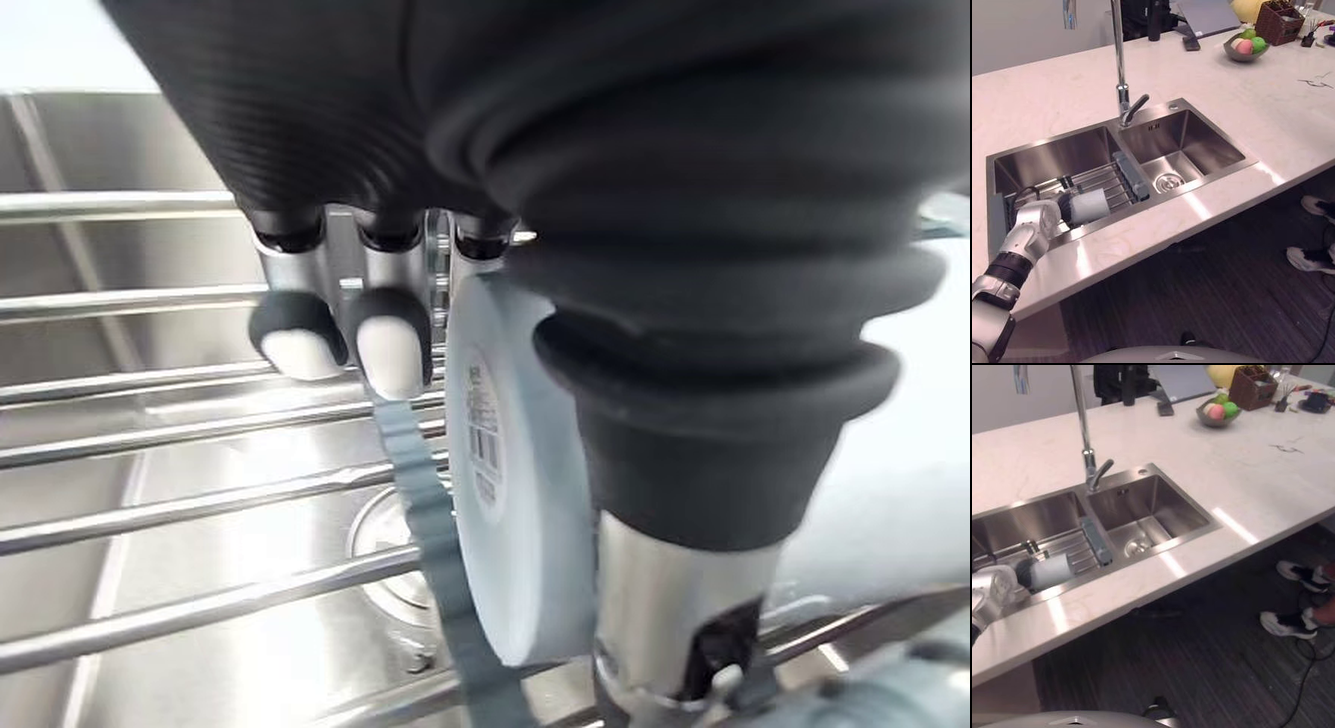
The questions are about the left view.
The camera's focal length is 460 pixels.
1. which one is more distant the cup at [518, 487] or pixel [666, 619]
cup at [518, 487]
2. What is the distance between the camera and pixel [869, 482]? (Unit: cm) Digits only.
9.8
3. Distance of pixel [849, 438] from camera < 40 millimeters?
no
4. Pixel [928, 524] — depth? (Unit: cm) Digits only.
10.2
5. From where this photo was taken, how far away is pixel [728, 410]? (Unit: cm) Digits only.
5.2
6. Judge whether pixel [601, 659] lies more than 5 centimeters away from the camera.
yes
